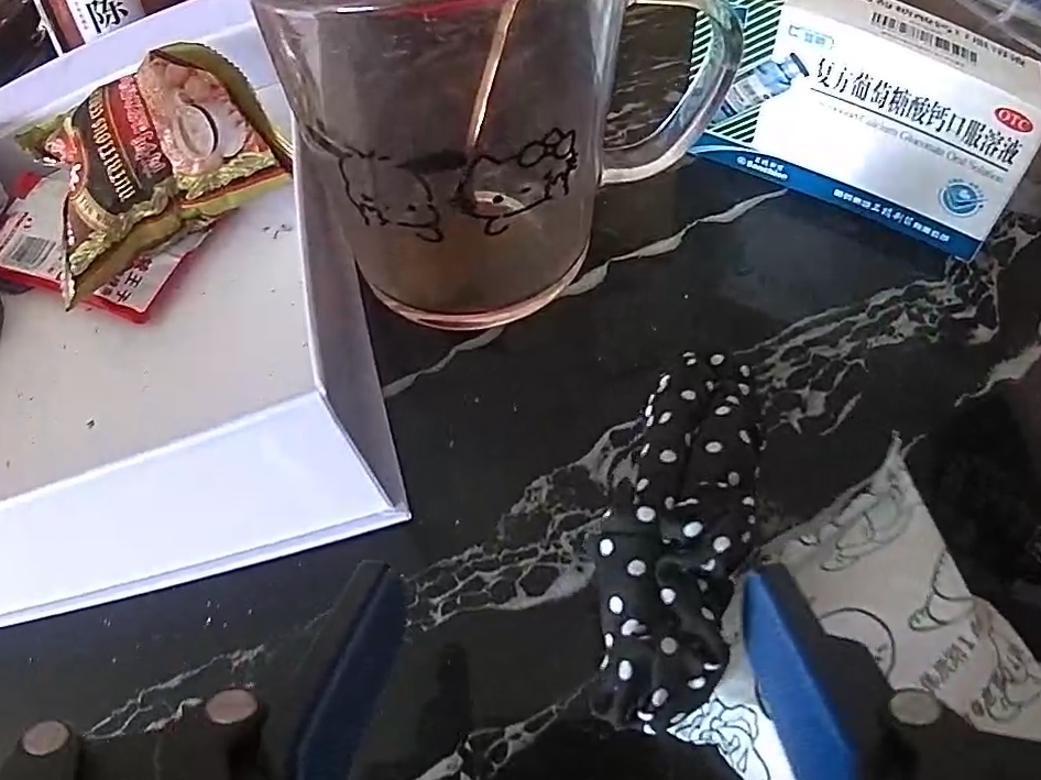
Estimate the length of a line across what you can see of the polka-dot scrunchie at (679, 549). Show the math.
Real span ≈ 3.0 cm
Edges: (602, 523), (749, 555)
Apparent span = √((749 − 602)² + (555 − 523)²) = 150 px
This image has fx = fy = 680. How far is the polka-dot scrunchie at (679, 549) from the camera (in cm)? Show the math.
Depth = focal length × real span ÷ apparent span = 680 × 3.0 ÷ 150 = 13.6 cm
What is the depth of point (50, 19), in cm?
21.7
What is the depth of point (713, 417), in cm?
14.7
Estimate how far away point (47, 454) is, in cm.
17.0
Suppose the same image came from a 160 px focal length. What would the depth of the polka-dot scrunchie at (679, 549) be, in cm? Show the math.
Depth = focal length × real span ÷ apparent span = 160 × 3.0 ÷ 150 = 3.2 cm
